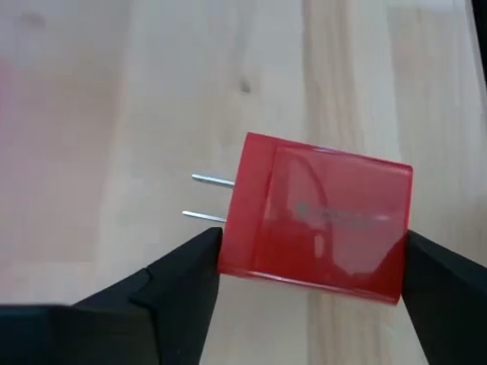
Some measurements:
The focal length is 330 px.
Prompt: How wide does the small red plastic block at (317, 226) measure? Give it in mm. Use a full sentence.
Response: The physical width of the small red plastic block at (317, 226) comes out to 54 mm.

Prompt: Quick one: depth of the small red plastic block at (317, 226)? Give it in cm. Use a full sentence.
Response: In camera coordinates, the small red plastic block at (317, 226) has a depth of 9.9 cm.

